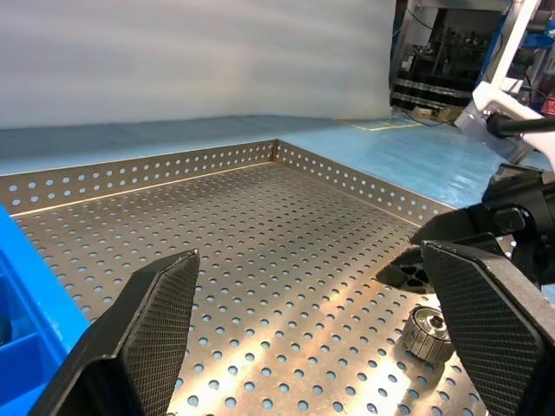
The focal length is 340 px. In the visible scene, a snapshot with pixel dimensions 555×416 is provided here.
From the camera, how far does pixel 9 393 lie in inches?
6.64

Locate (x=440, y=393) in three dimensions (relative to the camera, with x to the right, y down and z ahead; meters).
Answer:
(0.108, 0.121, 0.225)

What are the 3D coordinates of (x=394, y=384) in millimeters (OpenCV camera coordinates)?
(76, 113, 223)

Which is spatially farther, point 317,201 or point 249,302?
point 317,201

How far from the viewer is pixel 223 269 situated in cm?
29.5

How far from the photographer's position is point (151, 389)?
69mm

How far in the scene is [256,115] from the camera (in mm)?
854

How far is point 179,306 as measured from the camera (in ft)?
0.29

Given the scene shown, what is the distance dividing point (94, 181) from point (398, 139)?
0.73 metres

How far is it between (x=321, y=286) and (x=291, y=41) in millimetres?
738

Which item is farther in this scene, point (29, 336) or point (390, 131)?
point (390, 131)

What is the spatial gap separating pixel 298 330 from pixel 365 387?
0.06m

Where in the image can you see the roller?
(427, 331)

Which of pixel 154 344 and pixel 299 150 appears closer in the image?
pixel 154 344

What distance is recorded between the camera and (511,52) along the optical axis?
1.01m

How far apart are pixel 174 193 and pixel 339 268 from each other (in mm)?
213

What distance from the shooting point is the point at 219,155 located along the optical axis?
0.48m

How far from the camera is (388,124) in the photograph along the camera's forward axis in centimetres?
104.6
